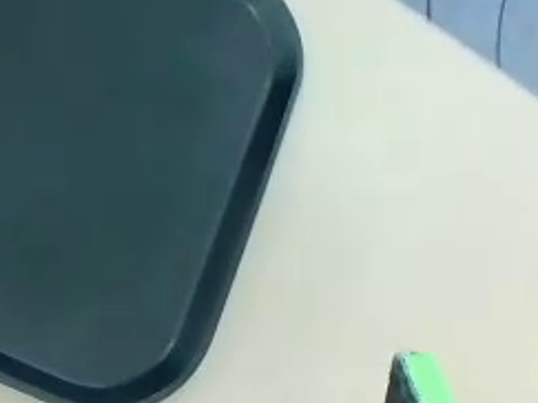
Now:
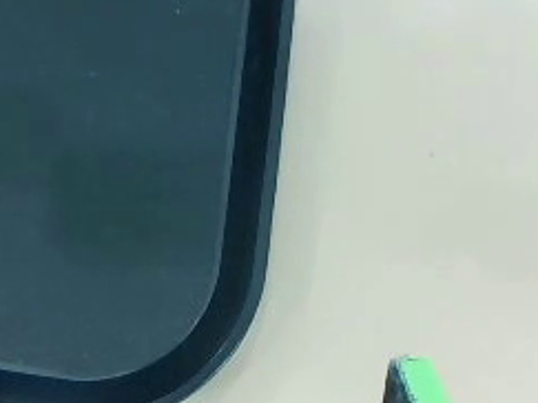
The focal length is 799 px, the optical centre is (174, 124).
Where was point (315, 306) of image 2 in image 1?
[227, 375]
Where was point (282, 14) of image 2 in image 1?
[259, 182]
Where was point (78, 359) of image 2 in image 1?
[72, 367]
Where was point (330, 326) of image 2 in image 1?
[234, 391]
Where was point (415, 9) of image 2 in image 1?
[333, 204]
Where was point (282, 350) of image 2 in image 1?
[200, 399]
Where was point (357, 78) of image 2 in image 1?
[288, 237]
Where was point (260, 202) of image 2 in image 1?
[217, 295]
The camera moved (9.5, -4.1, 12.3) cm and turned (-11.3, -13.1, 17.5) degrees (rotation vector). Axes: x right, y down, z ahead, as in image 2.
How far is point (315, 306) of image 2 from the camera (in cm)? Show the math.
Match in image 1: (227, 375)
Lens distortion: too large to triangulate
Estimated depth ≈ 27.8 cm
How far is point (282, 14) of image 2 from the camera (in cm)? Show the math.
Match in image 1: (259, 182)
Lens distortion: small
Corrected for the turn = (259, 182) rotated by (11.3, 13.1, -17.5) degrees = (441, -35)
Parallax in x = 441 - 282 = 159 px
Pixels from centre = 441 - 174 = 267 px
Depth = (focal length * move right - pixels from centre * move ahead) / parallax = (799 * 9.5 - 267 * 12.3) / 159 = (7590.5 - 3284.1) / 159 = 4306.4 / 159 = 27.1 cm
